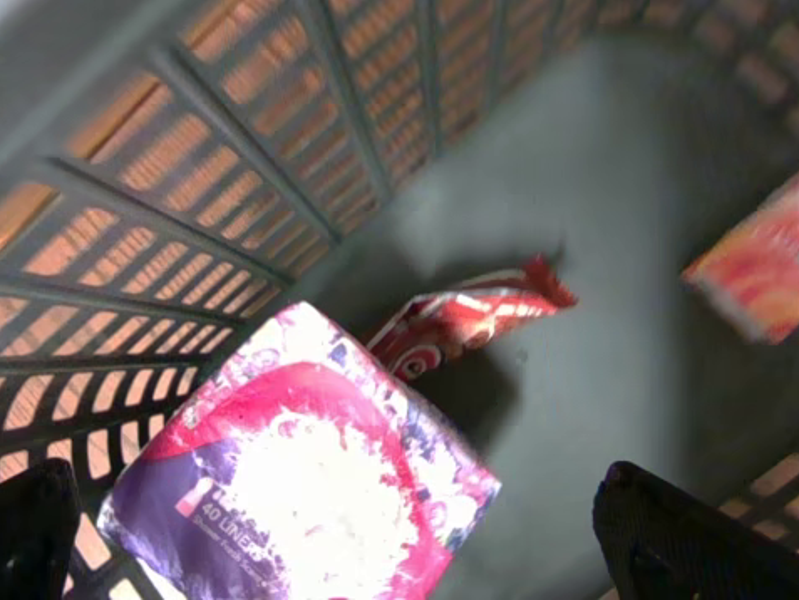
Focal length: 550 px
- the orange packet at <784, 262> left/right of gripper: right
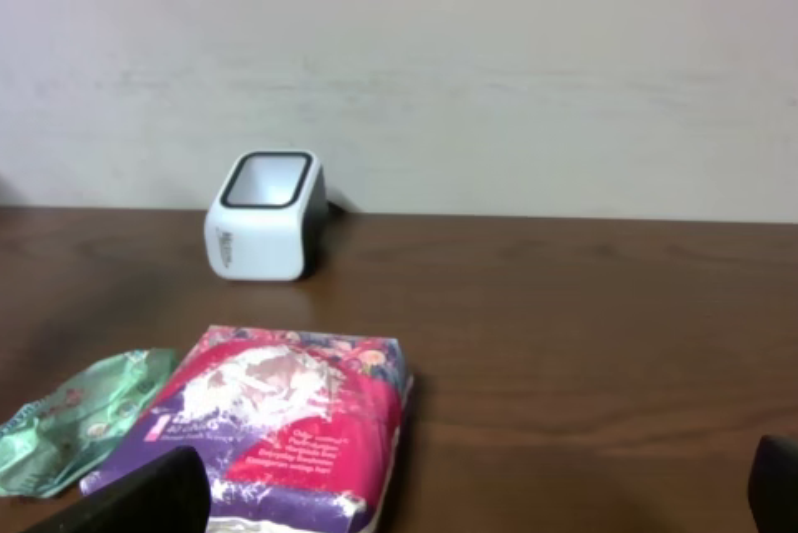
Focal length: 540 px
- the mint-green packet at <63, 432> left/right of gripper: left
